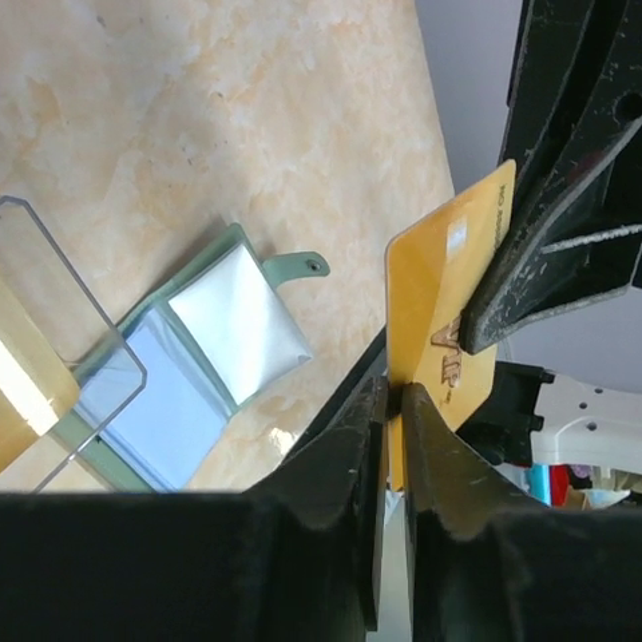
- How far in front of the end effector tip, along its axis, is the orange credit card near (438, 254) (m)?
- 0.019m
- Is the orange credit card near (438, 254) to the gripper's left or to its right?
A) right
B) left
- A
